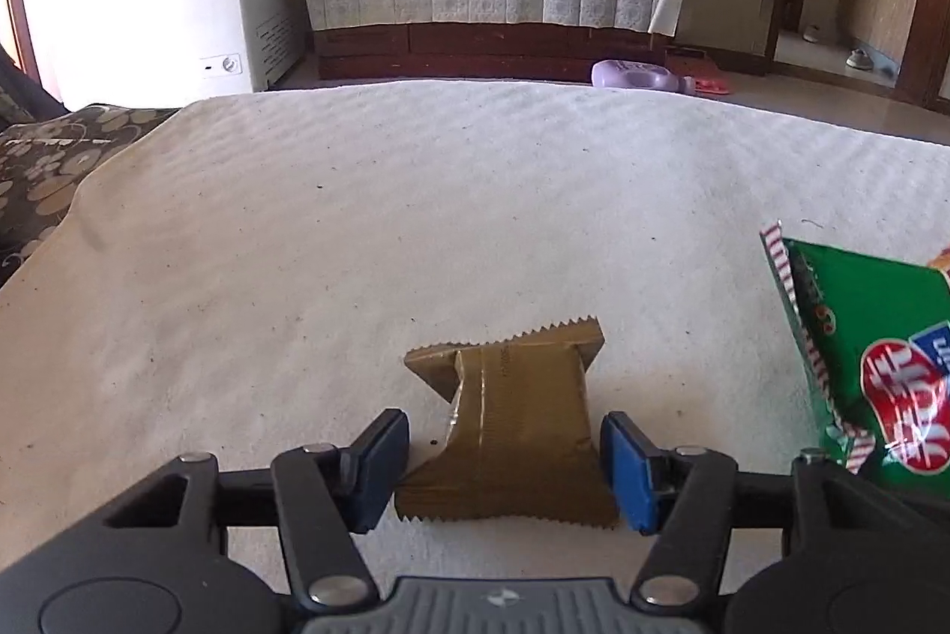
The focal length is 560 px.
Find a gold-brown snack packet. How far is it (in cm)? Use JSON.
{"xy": [507, 431], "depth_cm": 13.9}
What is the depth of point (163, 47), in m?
1.396
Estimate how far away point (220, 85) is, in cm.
150.2
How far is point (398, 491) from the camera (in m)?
0.139
